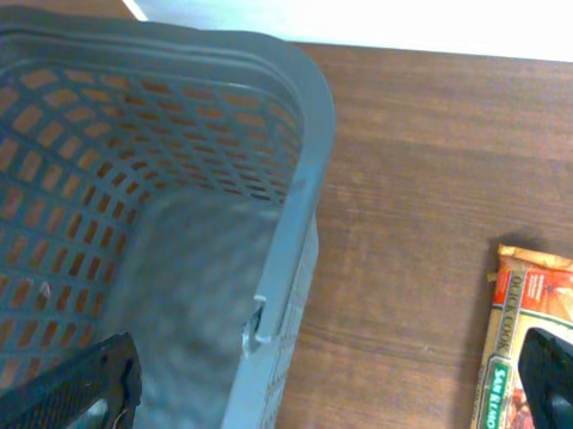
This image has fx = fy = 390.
How far must you still advance to be level with the basket near x=141, y=131, in millimetres? Answer in a sentence.
For the fingertips to be even with the basket near x=141, y=131, the arm must advance 301 mm.
Is the basket near x=141, y=131 rightward of where the gripper currently is?
No
